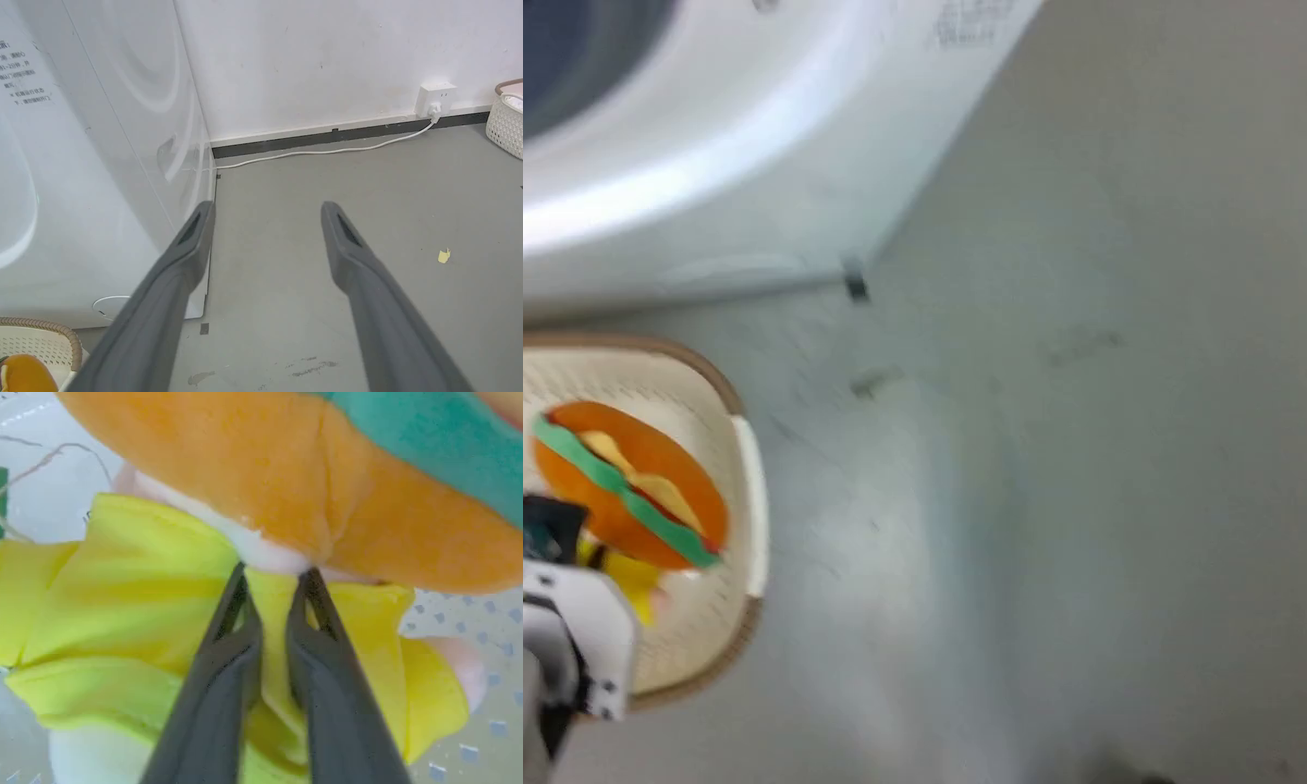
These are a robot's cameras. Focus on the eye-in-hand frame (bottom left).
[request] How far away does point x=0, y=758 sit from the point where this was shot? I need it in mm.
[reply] Somewhere near 229 millimeters.
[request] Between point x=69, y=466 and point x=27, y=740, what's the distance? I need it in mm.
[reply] Around 143 millimeters, point to point.
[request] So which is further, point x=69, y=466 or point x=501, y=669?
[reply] Point x=69, y=466 is farther.
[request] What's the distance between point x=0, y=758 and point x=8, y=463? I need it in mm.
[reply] Roughly 149 millimeters in a straight line.
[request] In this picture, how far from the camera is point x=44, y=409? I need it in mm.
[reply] Depth: 242 millimeters.
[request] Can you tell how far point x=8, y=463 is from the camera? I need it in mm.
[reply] Maybe 247 millimeters.
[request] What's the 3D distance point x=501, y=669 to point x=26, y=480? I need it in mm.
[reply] 247 millimeters
